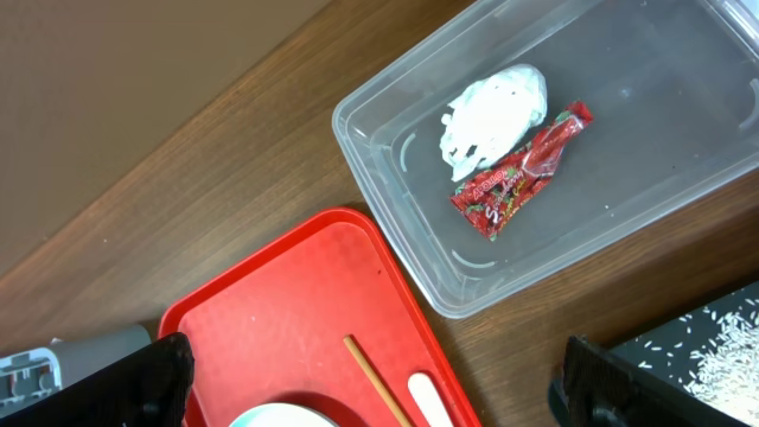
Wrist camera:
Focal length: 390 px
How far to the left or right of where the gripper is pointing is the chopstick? Just about 1.1 in to the left.
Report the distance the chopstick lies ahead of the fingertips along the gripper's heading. About 8.8 in, forward only.
